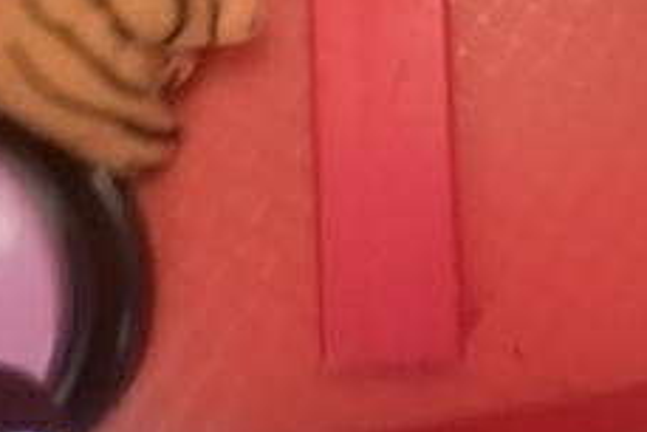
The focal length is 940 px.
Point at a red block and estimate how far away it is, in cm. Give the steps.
Position in the image: (382, 136)
Edge pixels: (315, 147), (453, 141)
Apparent span = √((453 - 315)² + (147 - 141)²) = 138 px
Actual span ≈ 2.9 cm
Distance = focal length · actual span / apparent span = 940 · 2.9 / 138 = 19.8 cm
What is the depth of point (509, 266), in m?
0.209
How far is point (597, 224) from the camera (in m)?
0.209
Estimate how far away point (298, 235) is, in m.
0.211
